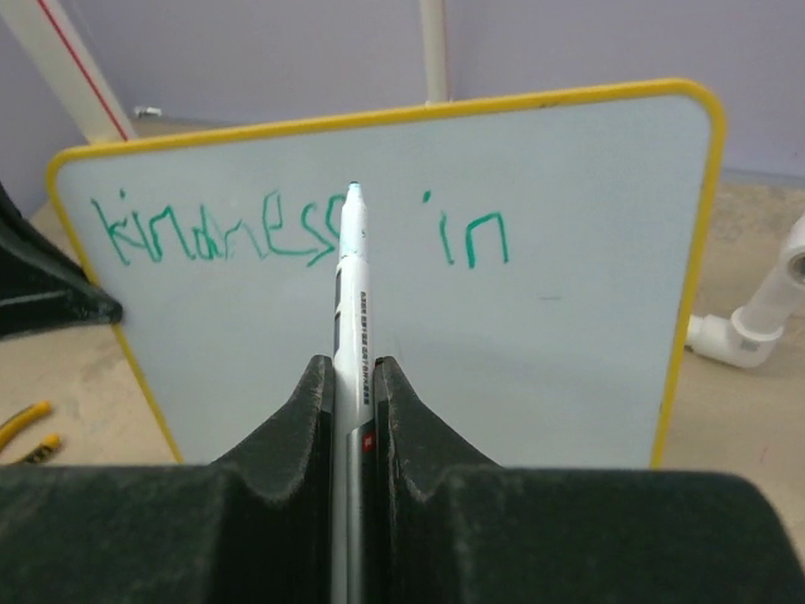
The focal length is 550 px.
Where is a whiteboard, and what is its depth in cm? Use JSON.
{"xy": [538, 191], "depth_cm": 25.4}
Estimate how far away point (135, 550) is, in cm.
3.1
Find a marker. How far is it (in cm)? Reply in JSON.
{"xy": [346, 403], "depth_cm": 11.5}
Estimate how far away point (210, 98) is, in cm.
82.2
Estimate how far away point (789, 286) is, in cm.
34.6
